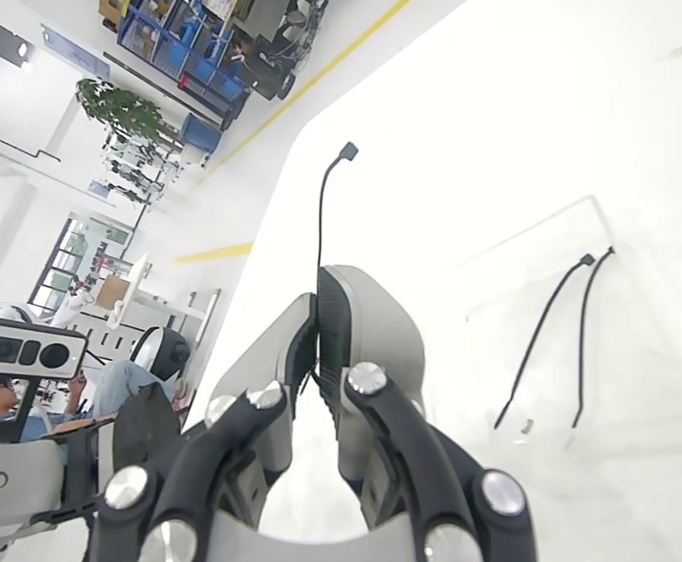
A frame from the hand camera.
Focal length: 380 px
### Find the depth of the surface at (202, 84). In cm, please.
Its depth is about 442.0 centimeters.

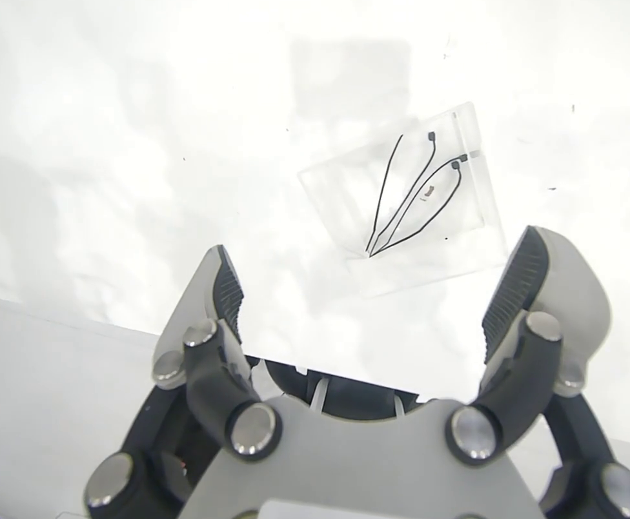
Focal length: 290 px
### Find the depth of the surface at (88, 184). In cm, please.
Its depth is about 24.5 centimeters.

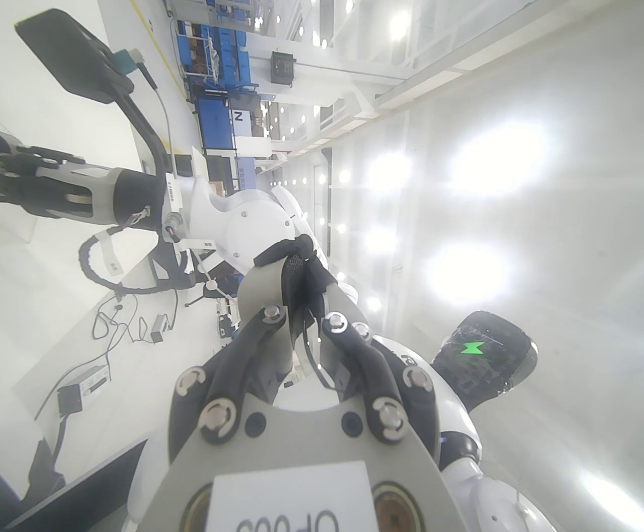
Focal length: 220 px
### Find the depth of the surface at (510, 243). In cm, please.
Its depth is about 234.3 centimeters.

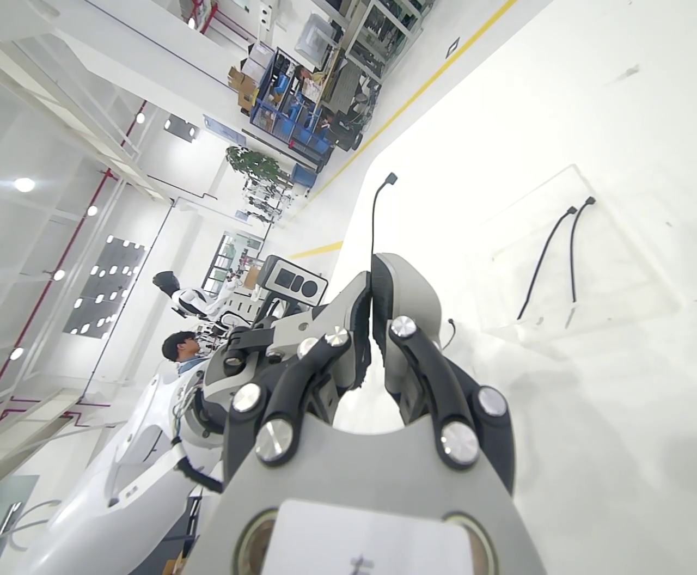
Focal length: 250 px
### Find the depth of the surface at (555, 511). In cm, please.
Its depth is about 13.8 centimeters.

